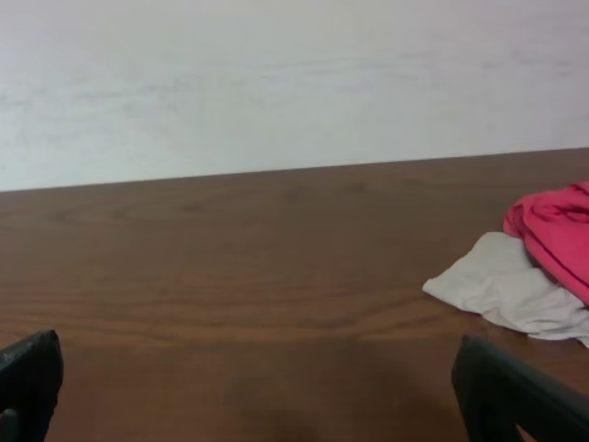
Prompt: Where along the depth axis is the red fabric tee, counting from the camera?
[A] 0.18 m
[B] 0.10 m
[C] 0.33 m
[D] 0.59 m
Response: [C]

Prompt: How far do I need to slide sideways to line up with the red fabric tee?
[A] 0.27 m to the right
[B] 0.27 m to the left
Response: [A]

